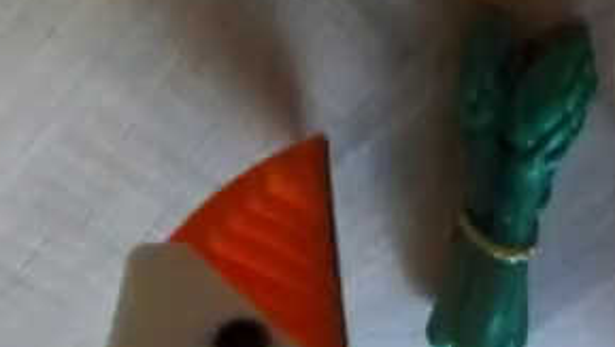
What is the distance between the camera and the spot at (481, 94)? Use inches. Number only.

7.0

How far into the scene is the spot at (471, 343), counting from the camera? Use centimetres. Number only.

20.3

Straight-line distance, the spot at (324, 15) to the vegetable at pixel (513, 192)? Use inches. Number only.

2.4

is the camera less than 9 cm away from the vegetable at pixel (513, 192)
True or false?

False.

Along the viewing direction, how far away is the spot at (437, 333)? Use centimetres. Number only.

21.0

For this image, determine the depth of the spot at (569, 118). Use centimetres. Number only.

16.8

